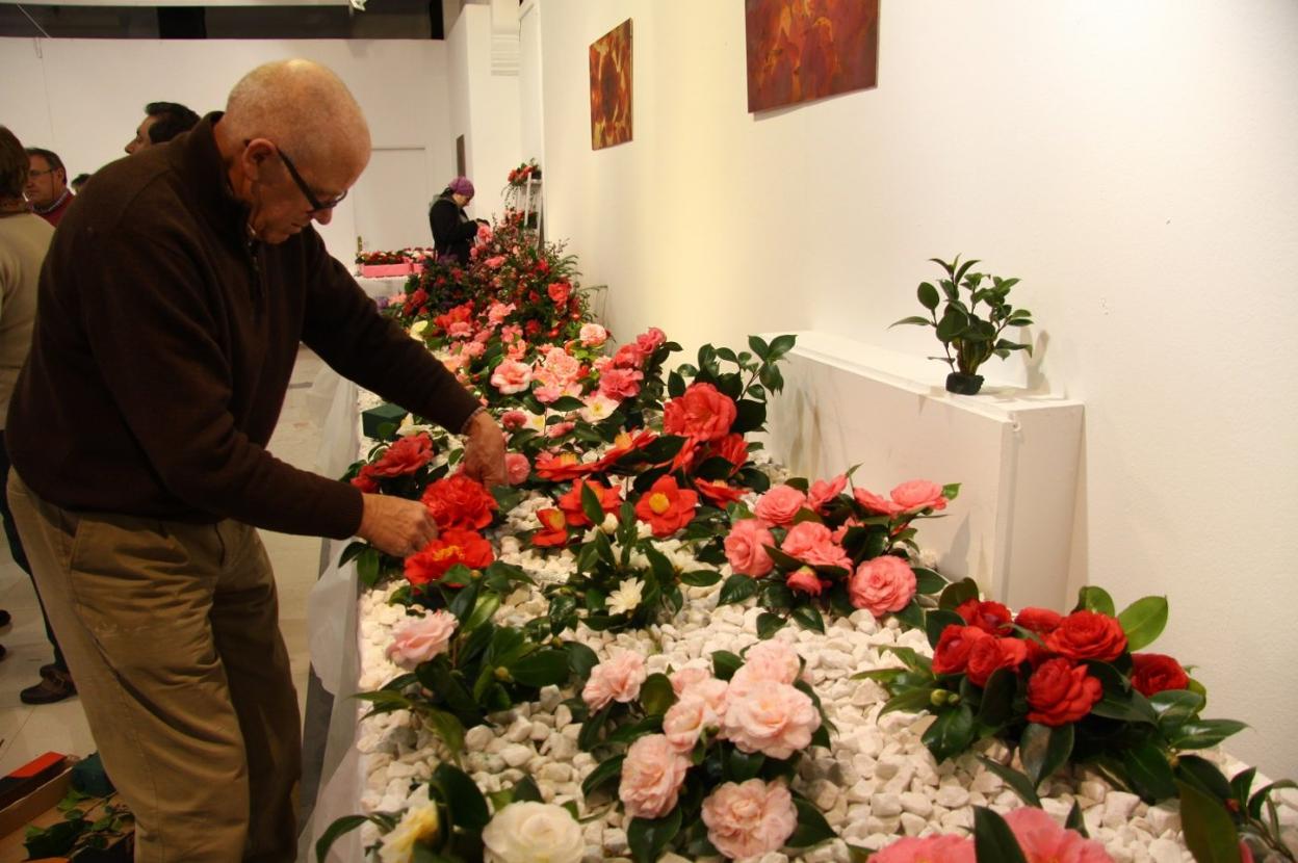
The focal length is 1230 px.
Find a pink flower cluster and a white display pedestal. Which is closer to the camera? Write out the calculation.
Pink flower cluster: pixel (704, 711), depth ≈ 156.1 cm
White display pedestal: pixel (942, 449), depth ≈ 215.6 cm
Comparison: 156.1 < 215.6
Answer: pink flower cluster
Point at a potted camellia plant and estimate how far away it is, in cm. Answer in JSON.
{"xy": [969, 320], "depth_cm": 211.6}
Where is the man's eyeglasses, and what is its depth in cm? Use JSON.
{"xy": [305, 187], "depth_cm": 181.8}
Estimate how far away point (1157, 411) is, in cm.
191.1
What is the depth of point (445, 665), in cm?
175.1
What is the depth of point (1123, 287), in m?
1.953
